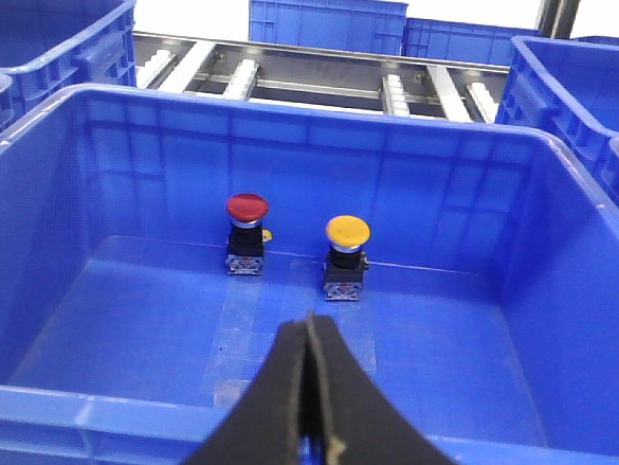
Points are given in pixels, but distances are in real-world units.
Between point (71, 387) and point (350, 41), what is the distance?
3.452ft

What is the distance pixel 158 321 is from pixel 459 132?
30.1 cm

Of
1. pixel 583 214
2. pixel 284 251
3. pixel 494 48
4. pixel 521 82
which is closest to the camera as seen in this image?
pixel 583 214

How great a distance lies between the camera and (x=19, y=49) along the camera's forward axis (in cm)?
75.5

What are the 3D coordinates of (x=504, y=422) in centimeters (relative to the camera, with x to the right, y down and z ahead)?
(14.4, 14.0, 39.4)

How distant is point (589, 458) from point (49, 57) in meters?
0.529

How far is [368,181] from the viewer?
0.469m

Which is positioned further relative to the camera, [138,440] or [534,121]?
[534,121]

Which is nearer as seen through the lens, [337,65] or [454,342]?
[454,342]

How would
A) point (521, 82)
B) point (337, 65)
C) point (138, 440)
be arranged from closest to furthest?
point (138, 440)
point (521, 82)
point (337, 65)

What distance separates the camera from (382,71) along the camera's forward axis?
1.074 meters

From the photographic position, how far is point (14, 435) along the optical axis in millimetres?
224

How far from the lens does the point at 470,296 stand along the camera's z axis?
19.55 inches

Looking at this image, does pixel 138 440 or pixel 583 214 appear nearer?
pixel 138 440

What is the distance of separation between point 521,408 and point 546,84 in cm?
34.3

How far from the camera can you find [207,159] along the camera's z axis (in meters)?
0.467

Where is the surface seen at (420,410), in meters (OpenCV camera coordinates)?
(0.084, 0.134, 0.398)

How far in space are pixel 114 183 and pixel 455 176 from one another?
0.316 meters

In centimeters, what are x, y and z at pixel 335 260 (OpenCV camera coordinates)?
(2.3, 2.4, 45.1)

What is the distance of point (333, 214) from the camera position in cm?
49.3

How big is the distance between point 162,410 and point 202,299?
26.6 centimetres

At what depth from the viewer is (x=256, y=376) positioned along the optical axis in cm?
9.0

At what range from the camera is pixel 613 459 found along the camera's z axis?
202 mm
